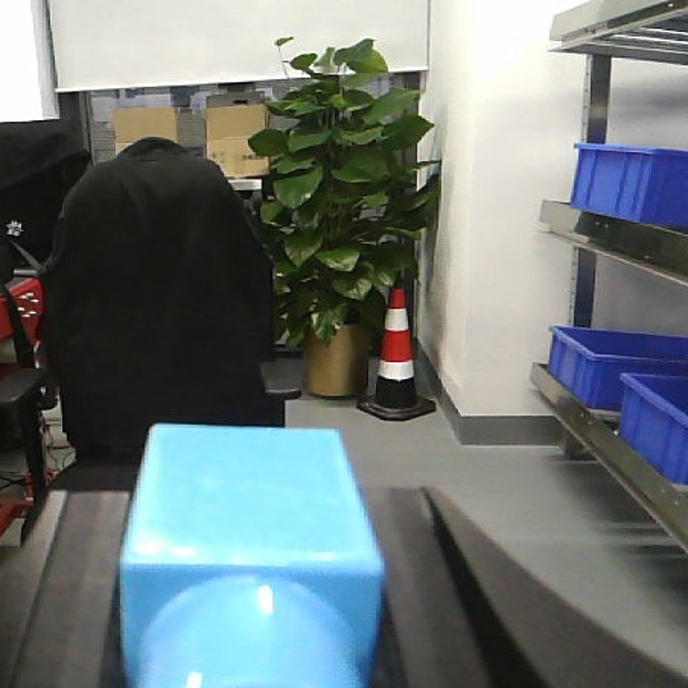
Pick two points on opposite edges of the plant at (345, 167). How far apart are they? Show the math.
True size ~ 110.0 cm
Edge pixels: (328, 50), (369, 330)
Apparent size = sqrt((369 - 328)**2 + (330 - 50)**2) = 283 px
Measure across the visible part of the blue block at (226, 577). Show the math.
True size ~ 2.7 cm
Edge pixels: (121, 577), (382, 577)
Apparent size = 382 - 121 = 261 px
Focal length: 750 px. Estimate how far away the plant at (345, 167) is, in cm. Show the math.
Depth = focal length * true size / apparent size = 750 * 110.0 / 283 = 291.5 cm
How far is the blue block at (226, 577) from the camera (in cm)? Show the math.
Depth = focal length * true size / apparent size = 750 * 2.7 / 261 = 7.8 cm
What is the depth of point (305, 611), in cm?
7.6
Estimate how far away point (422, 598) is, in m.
0.084
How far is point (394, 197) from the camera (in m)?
2.962
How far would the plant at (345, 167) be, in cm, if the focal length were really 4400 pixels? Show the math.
Depth = focal length * true size / apparent size = 4400 * 110.0 / 283 = 1710.2 cm
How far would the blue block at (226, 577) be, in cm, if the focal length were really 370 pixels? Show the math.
Depth = focal length * true size / apparent size = 370 * 2.7 / 261 = 3.8 cm
